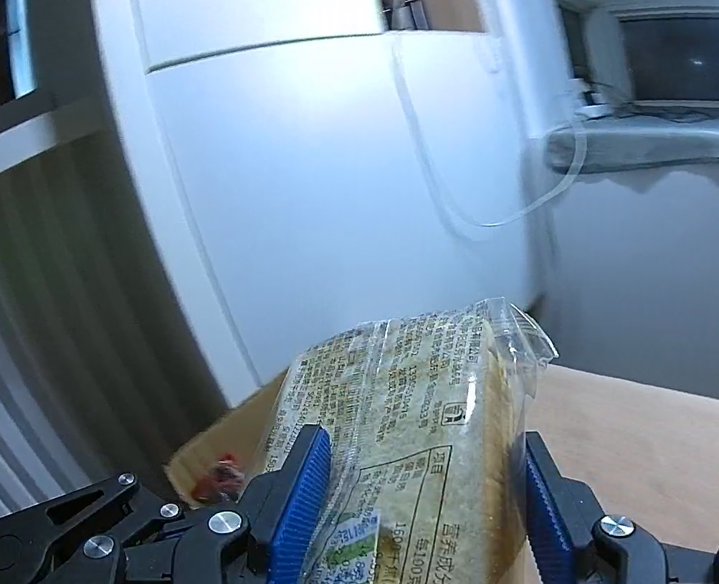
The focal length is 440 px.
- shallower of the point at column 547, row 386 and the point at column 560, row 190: point at column 547, row 386
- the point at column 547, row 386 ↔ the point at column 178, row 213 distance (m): 0.381
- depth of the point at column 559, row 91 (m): 0.835
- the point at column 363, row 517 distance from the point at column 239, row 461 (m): 0.346
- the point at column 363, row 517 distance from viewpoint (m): 0.098
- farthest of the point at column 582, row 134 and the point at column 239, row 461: point at column 582, row 134
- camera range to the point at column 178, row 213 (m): 0.358
